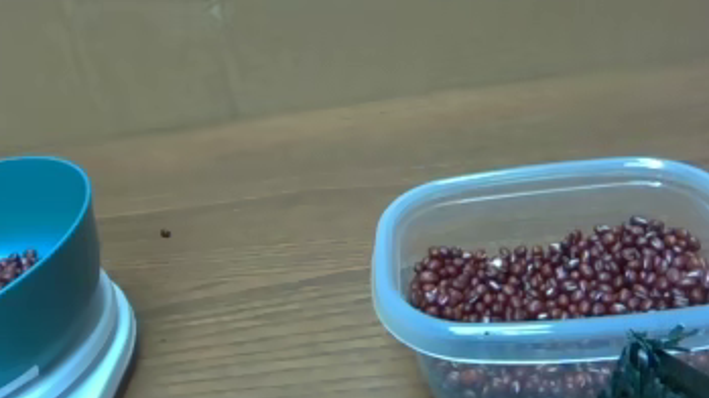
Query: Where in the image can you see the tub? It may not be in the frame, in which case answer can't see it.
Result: (405, 228)
